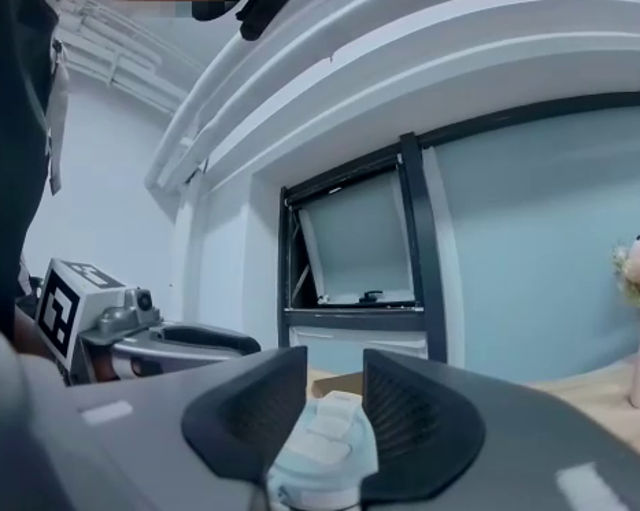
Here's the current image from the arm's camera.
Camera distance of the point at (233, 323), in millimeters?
1166 mm
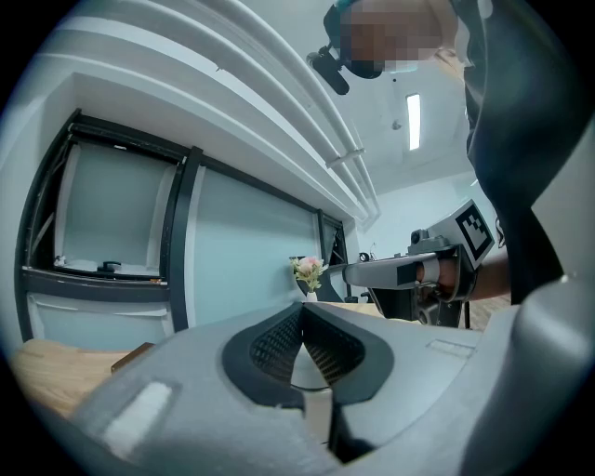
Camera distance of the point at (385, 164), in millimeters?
2956 mm
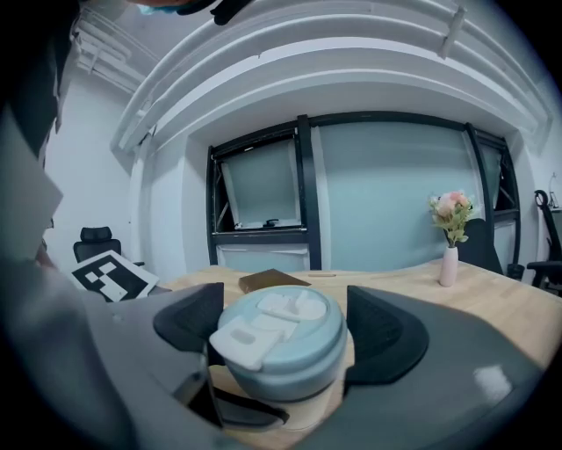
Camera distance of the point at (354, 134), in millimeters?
842 mm
